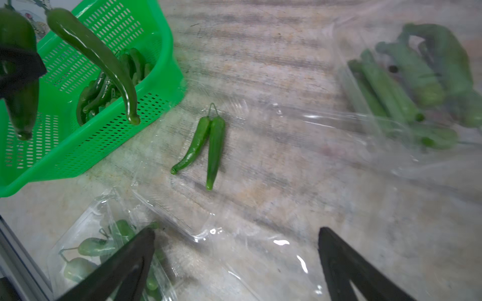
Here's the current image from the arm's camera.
What's the distance to the green basket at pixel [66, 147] from the camera position in m? Reply in plain English.
Answer: I'd estimate 0.239 meters.
If the gripper were to line up with the green basket, would it shift left or right? Reply in plain English.
Answer: For the green basket, it's left.
